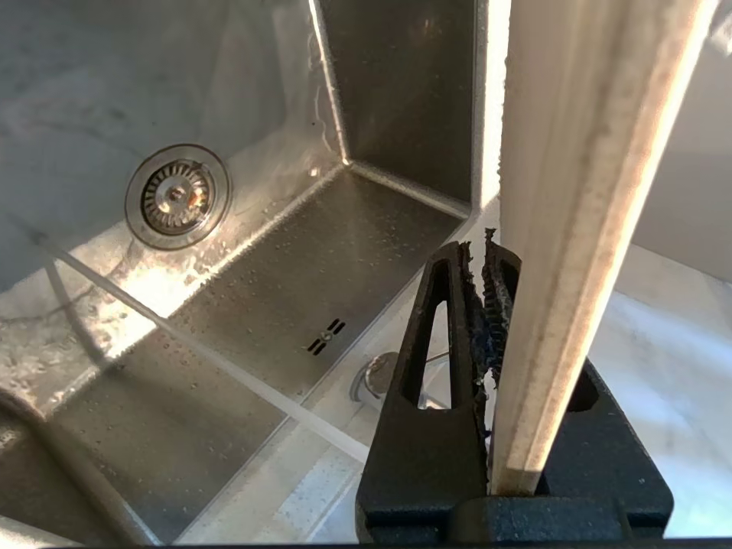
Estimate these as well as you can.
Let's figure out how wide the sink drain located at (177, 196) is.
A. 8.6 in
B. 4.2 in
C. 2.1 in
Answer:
B
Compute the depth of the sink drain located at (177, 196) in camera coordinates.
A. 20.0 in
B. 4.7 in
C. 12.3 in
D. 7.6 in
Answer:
A
